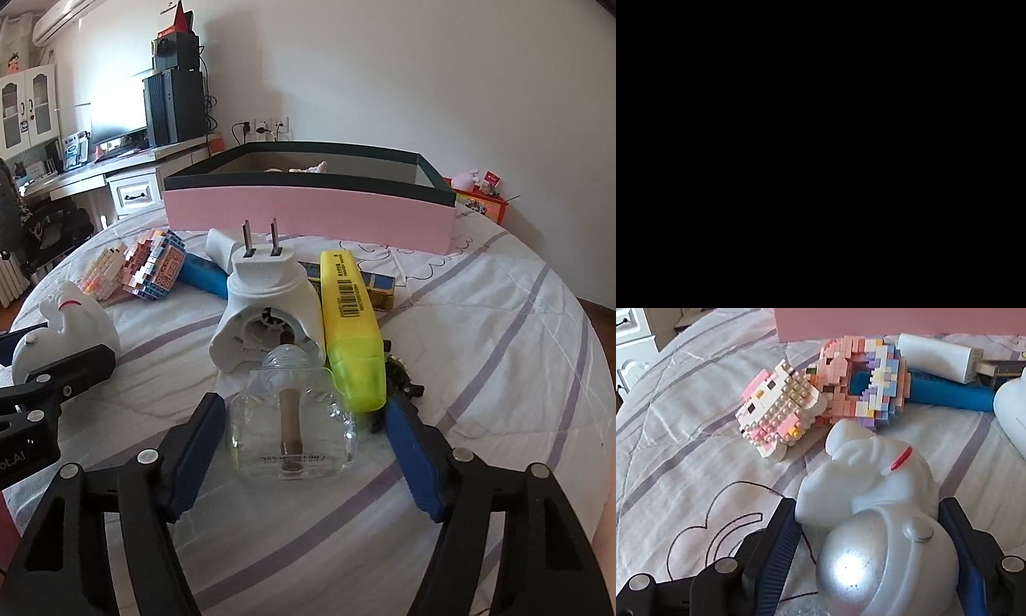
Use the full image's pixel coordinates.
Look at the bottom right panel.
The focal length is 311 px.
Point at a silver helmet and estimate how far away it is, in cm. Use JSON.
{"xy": [888, 577], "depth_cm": 6.6}
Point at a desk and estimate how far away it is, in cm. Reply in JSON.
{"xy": [621, 315], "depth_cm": 77.1}
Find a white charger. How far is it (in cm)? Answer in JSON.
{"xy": [939, 355], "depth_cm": 18.6}
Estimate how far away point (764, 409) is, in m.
0.144
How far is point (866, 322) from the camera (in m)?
0.251
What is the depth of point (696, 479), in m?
0.138
